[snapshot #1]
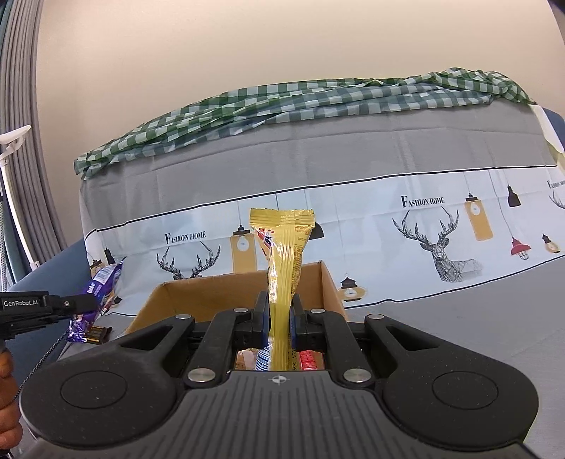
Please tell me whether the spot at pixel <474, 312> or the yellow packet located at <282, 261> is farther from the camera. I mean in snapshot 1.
the spot at pixel <474, 312>

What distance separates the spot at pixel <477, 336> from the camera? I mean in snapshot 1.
Looks like 31.9cm.

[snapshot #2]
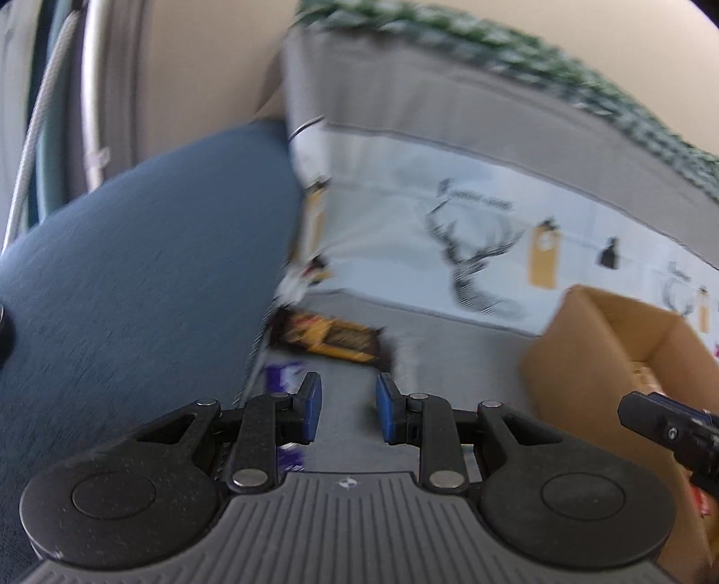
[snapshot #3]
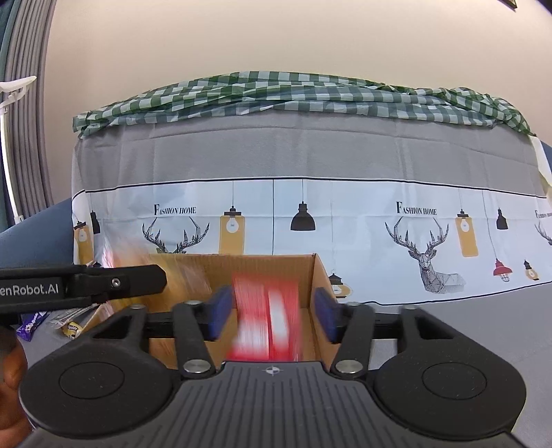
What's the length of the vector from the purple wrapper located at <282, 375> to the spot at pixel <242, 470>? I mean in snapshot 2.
approx 23.4cm

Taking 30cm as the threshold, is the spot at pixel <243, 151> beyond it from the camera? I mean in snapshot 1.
yes

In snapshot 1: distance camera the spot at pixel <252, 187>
About 64.1cm.

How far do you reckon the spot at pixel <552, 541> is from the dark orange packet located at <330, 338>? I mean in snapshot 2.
Close to 30.4cm.

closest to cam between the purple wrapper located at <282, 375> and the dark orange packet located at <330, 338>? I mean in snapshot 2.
Looks like the purple wrapper.

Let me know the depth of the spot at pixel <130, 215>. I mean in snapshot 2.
Roughly 17.4cm.

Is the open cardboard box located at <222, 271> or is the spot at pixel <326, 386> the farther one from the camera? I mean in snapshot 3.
Farther: the open cardboard box located at <222, 271>

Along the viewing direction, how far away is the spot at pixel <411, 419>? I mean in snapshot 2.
9.7cm, roughly.

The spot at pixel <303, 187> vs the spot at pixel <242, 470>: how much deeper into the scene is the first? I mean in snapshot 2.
Something like 34.9cm.

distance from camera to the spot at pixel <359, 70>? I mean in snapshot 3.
Its depth is about 68.1cm.

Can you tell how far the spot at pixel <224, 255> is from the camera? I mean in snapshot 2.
It's roughly 21.7cm from the lens.

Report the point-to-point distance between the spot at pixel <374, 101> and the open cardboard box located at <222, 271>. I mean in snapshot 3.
Around 56.1cm.

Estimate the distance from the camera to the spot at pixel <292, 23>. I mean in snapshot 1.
Estimated at 65.7cm.

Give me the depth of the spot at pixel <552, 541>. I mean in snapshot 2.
About 3.7cm from the camera.

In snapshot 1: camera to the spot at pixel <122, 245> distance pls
It's roughly 67.5cm from the lens.

